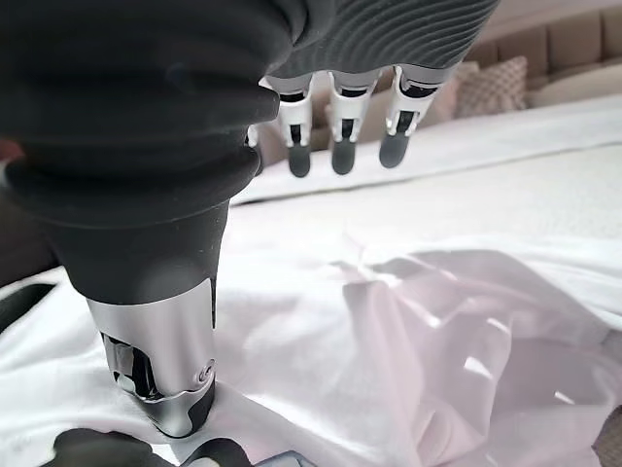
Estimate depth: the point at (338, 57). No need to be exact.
About 9 cm from the camera.
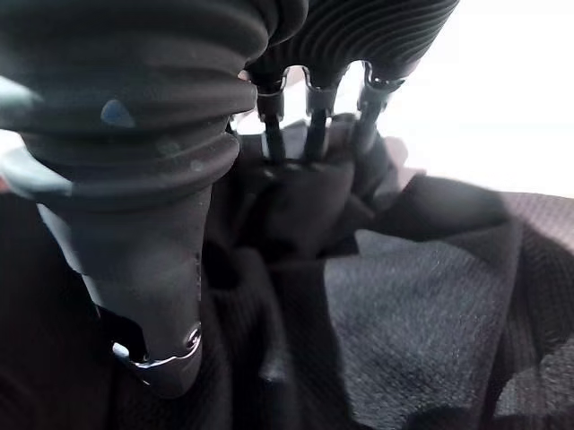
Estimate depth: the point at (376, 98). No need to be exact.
About 12 cm from the camera.
